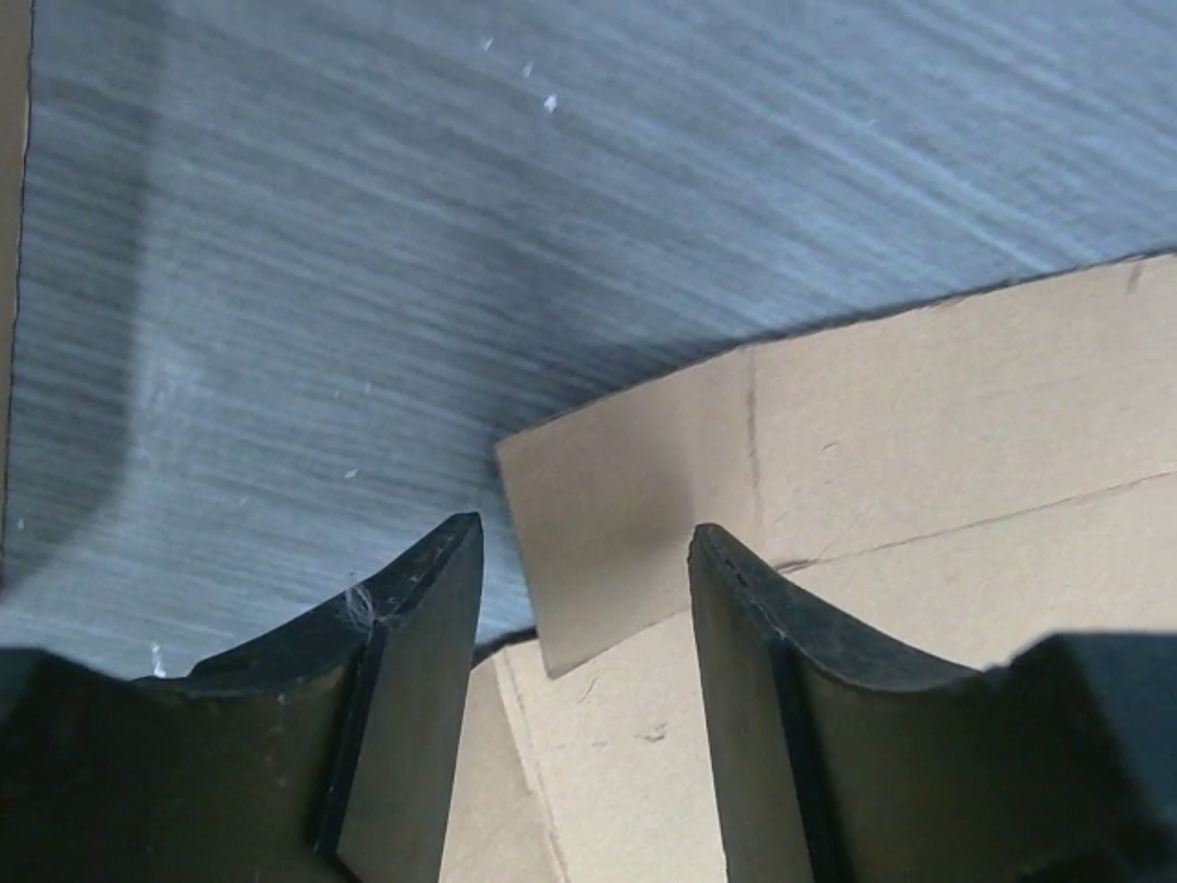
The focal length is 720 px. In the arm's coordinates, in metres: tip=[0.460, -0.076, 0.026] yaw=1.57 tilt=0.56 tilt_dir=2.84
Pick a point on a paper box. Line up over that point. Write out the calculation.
Paper box: at (953, 468)
Spot straight below the gripper: (569, 503)
Offset right in the picture ~ 0.094 m
Offset up in the picture ~ 0.003 m
Picture right, in the arm's axes = (cos(yaw), sin(yaw)) = (cos(1.57), sin(1.57)) = (0.001, 1.000)
Picture up, in the arm's axes = (-sin(yaw), cos(yaw)) = (-1.000, 0.001)
Move = offset right * picture right + offset up * picture up = 0.094 * (0.001, 1.000) + 0.003 * (-1.000, 0.001) = (-0.003, 0.094) m
Goal = tip + move = (0.460, -0.076) + (-0.003, 0.094) = (0.457, 0.018) m
Distance to move = sqrt((-0.003)**2 + 0.094**2) = 0.094 m
Lined up before moving (within 0.02 m)? 0.094 >= 0.02, so no
